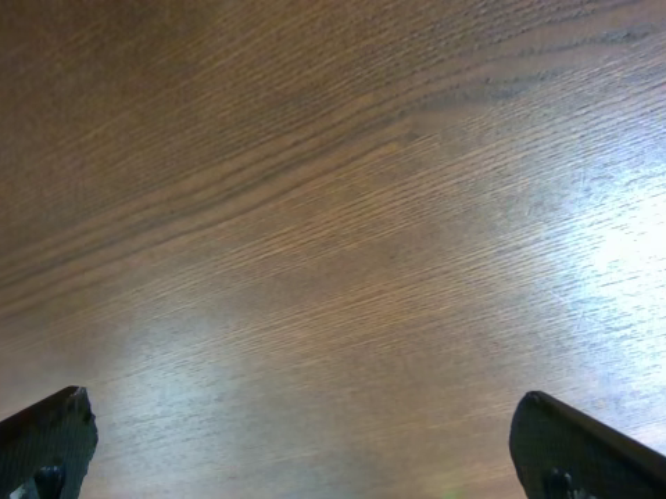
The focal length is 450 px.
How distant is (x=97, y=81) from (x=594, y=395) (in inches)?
12.65

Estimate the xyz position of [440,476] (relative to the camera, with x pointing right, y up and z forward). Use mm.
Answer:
(74, -156, 315)

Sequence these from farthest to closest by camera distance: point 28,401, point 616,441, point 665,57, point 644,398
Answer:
point 28,401 > point 644,398 > point 665,57 > point 616,441

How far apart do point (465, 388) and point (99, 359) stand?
23.6 centimetres

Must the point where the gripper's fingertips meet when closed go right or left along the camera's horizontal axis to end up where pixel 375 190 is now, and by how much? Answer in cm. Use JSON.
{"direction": "right", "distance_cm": 2.7}

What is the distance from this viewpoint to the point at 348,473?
321 mm

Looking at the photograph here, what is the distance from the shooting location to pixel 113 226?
24.4 cm

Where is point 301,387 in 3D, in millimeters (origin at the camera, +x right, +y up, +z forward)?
(-20, -88, 287)

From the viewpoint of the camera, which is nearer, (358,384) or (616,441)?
(616,441)

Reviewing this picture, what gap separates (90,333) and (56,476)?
228 mm

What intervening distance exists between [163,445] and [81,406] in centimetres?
27.3

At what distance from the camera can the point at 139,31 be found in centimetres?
19.7

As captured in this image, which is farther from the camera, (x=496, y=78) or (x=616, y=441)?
(x=496, y=78)

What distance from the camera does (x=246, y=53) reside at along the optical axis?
7.85 inches

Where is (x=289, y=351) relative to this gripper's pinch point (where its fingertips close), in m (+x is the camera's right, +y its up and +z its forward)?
(-0.020, -0.028, 0.180)

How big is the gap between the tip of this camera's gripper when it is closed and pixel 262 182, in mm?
151

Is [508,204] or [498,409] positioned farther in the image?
[498,409]

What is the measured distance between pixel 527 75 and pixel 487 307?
11.9cm

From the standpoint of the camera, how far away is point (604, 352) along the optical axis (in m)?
0.259

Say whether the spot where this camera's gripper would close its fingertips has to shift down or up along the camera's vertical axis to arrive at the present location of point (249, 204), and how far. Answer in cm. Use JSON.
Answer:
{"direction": "up", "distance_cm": 5.8}

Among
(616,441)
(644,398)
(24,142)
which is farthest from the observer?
(644,398)

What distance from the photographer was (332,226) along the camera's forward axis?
0.771 feet

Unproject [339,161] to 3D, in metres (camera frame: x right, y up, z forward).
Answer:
(0.003, 0.043, 0.219)

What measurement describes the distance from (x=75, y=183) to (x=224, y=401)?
0.166 meters

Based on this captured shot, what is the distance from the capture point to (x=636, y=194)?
0.218 m

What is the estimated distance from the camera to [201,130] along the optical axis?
0.217 m

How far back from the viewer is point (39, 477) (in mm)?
75
